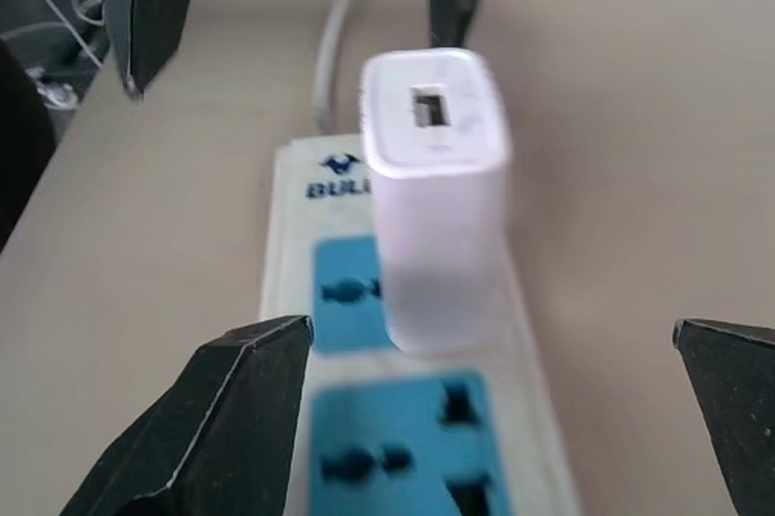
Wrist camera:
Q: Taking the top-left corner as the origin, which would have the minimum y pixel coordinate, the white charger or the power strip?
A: the white charger
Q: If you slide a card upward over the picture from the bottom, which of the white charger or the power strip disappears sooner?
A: the power strip
